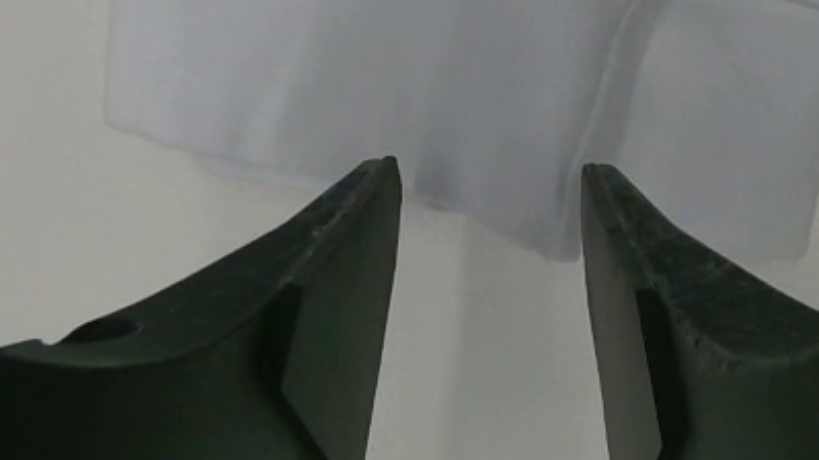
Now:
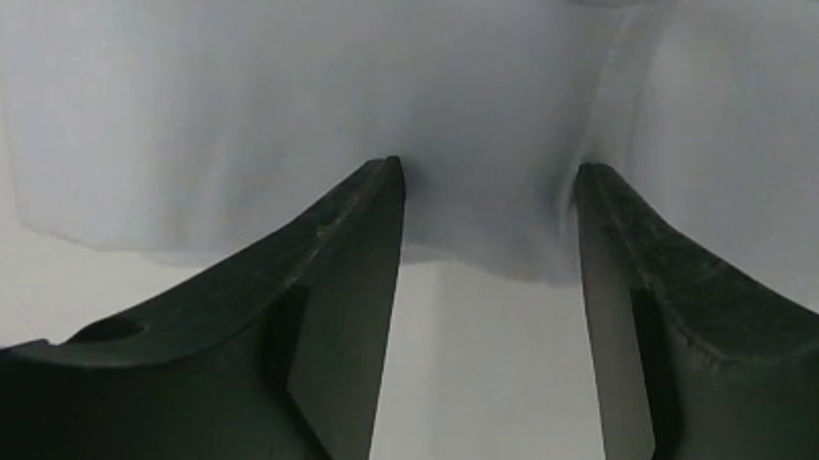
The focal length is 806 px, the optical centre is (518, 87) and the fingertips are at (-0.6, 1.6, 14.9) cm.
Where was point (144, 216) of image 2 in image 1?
[210, 125]
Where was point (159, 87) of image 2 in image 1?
[240, 22]
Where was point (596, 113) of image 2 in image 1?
[607, 79]
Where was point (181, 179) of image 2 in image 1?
[245, 106]
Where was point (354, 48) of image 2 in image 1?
[408, 7]
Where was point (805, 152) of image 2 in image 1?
[767, 132]
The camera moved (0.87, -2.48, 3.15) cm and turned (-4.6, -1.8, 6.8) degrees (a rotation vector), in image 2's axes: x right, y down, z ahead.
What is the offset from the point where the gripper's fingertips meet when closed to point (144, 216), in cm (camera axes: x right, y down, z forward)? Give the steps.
In image 1: (210, 125)
Lens distortion: small
Corrected for the turn = (210, 125) rotated by (4.6, 1.8, -6.8) degrees = (242, 95)
Shift in y = 95 - 216 = -121 px
Pixels from centre = 95 - 87 = 8 px
Depth = (focal length * move down - pixels from centre * move ahead) / shift = (806 * (-2.48) - 8 * 3.15) / (-121) = (-1998.88 - 25.2) / (-121) = -2024.08 / (-121) = 16.7 cm
Right of the camera = (x - centre x) * depth / focal length = (144 - 518) * 16.7 / 806 = -7.7 cm
Down from the camera = (y - centre y) * depth / focal length = (216 - 87) * 16.7 / 806 = 2.7 cm
Offset = (right, down, depth) - fingertips = (-7.7, 2.7, 16.7) - (-0.6, 1.6, 14.9) = (-7.1, 1.1, 1.8) cm
Would closing now pinch that exact spot? no
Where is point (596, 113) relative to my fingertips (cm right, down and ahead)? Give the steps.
In image 1: (607, 79)
Lens distortion: small
Corrected for the turn = (607, 79) rotated by (4.6, 1.8, -6.8) degrees = (628, 2)
Shift in y = 2 - 113 = -111 px
Pixels from centre = 2 - 87 = -85 px
Depth = (focal length * move down - pixels from centre * move ahead) / shift = (806 * (-2.48) - (-85) * 3.15) / (-111) = (-1998.88 - (-267.75)) / (-111) = -1731.13 / (-111) = 15.6 cm
Right of the camera = (x - centre x) * depth / focal length = (596 - 518) * 15.6 / 806 = 1.5 cm
Down from the camera = (y - centre y) * depth / focal length = (113 - 87) * 15.6 / 806 = 0.5 cm
Offset = (right, down, depth) - fingertips = (1.5, 0.5, 15.6) - (-0.6, 1.6, 14.9) = (2.1, -1.1, 0.7) cm
Would closing now pinch that exact spot? maybe
